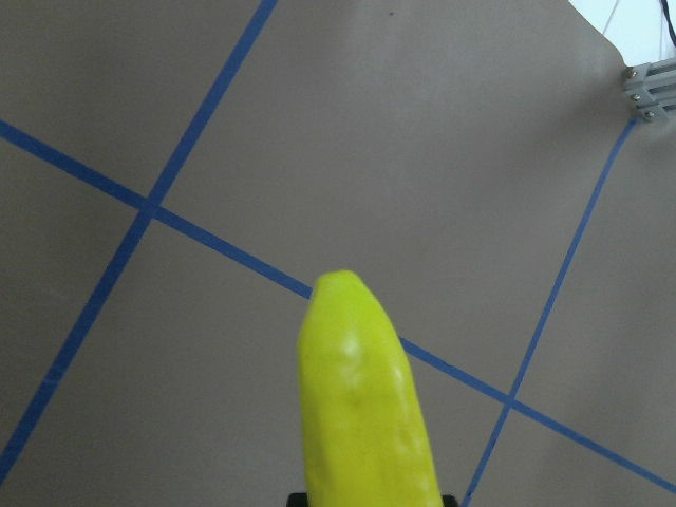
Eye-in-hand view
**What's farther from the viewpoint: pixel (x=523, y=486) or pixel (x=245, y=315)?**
Looks like pixel (x=523, y=486).

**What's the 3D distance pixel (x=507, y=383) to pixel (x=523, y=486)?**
About 12.4 centimeters apart.

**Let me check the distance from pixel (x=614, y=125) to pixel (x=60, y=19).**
54.7 centimeters

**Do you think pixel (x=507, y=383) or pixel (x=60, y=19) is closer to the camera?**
Pixel (x=60, y=19) is closest.

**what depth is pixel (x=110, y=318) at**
It's about 34.8 centimeters away.

